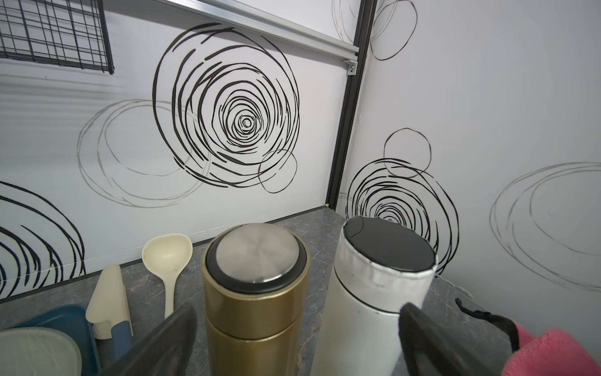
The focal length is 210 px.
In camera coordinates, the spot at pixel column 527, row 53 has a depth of 35 centimeters.
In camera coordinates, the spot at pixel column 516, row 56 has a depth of 35 centimeters.
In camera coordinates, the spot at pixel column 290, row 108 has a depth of 52 centimeters.
